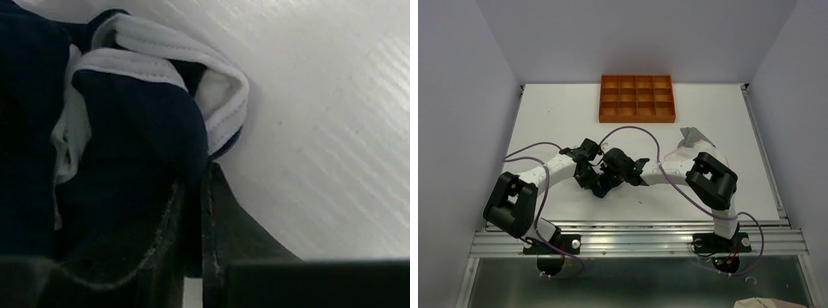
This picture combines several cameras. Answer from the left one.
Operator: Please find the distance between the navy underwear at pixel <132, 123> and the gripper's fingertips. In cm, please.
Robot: 2.8 centimetres
